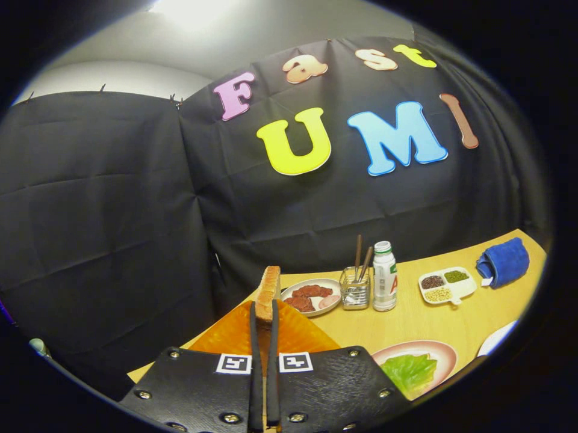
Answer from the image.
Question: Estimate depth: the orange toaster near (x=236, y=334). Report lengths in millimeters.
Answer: 87 mm

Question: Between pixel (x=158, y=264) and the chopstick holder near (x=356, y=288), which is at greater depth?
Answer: Pixel (x=158, y=264)

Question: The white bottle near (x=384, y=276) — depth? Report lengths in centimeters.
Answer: 38.0 cm

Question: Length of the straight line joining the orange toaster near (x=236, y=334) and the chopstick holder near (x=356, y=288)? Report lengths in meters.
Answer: 0.438 m

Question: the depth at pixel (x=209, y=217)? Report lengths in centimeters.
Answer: 98.2 cm

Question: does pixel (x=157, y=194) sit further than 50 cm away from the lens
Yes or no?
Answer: Yes

